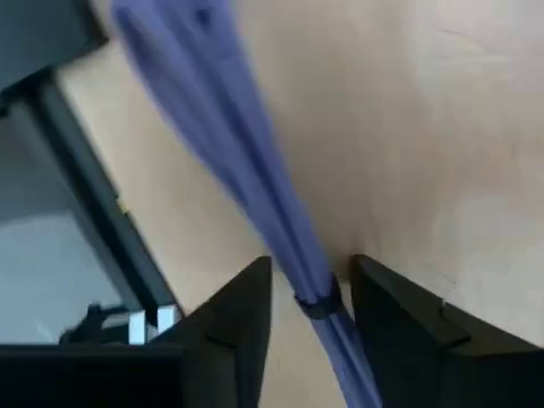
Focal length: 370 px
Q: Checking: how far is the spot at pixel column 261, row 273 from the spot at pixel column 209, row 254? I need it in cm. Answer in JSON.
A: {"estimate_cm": 3.4}
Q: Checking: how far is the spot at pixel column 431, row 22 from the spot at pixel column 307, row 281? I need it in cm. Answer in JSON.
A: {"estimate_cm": 7.3}
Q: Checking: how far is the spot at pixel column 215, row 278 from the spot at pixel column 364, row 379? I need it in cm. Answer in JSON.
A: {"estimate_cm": 5.6}
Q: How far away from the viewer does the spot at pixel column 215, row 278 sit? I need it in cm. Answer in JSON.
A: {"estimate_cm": 12.0}
